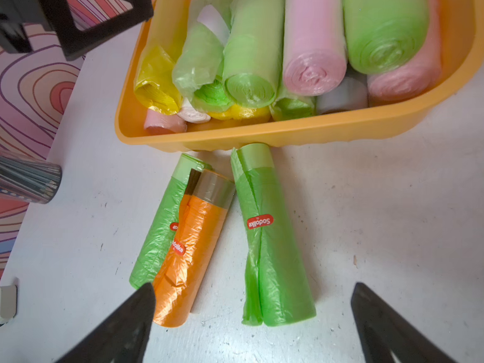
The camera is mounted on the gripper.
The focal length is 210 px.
Q: Determine the lateral and vertical displacement of the end effector required to align it with the pale green roll at pixel (255, 44) in the gripper's frame. I need it in cm. A rough figure will do. Use a full sentence.
A: To aim the arm at the pale green roll at pixel (255, 44), jog it 0 cm to the right and 10 cm up.
Q: how much do i slide the jaws over and up or down so they're lined up on the shallow orange-yellow plastic storage box at pixel (467, 9)
I need it in cm. A rough figure will do. Use a full sentence.
A: The in-plane displacement between the gripper axis and the shallow orange-yellow plastic storage box at pixel (467, 9) amounts to 13 cm to the right and 12 cm up.
Q: In this image, is the red label at pixel (263, 220) less than 20 cm from the tips of the fingers? Yes or no?
A: Yes
